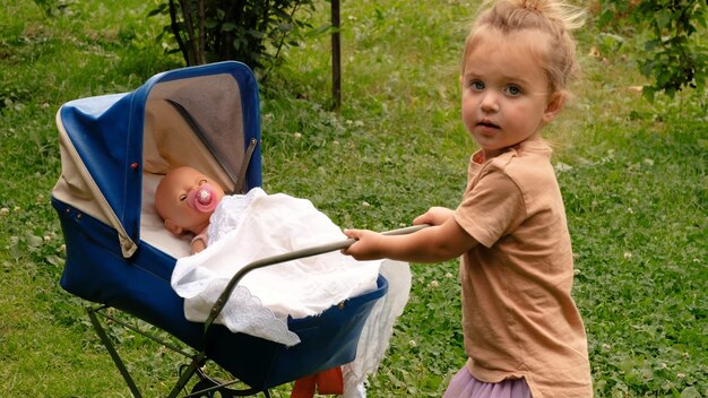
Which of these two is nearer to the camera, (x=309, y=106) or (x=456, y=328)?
(x=456, y=328)

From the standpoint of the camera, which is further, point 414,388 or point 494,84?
point 414,388

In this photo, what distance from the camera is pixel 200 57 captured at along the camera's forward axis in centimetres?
617

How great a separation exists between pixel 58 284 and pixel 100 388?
798mm

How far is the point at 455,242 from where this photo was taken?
2.75 meters

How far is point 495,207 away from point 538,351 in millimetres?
386

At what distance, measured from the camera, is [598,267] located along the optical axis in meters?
5.12

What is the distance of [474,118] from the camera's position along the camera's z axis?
110 inches

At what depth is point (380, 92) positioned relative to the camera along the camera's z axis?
7.33 m

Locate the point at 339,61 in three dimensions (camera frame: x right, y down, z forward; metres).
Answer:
(-0.08, -0.80, 6.81)

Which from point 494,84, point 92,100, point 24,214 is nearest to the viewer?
point 494,84

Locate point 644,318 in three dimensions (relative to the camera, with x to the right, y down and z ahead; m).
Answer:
(1.15, 0.47, 4.63)

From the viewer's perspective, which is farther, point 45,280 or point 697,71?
point 697,71

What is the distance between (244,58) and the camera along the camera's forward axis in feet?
22.0

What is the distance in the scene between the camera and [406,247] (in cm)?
280

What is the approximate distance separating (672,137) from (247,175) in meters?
3.79

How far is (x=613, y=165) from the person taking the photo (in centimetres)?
640

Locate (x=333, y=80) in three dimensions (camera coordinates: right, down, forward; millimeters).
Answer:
(-123, -695, 6863)

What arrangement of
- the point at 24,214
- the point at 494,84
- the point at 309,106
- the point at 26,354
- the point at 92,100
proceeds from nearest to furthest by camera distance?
1. the point at 494,84
2. the point at 92,100
3. the point at 26,354
4. the point at 24,214
5. the point at 309,106

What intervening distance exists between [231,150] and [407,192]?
2089mm

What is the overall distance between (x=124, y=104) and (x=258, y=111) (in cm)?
57

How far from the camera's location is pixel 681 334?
4.52 meters

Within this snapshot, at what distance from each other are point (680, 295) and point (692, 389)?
82 centimetres
